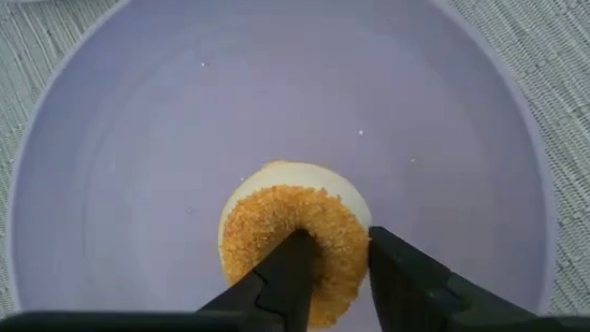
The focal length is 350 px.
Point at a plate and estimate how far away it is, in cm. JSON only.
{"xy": [207, 87], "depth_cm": 14.9}
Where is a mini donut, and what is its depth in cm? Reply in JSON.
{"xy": [296, 197], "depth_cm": 9.7}
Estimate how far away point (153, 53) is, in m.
0.147
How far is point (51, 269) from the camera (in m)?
0.145
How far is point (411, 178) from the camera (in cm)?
13.2
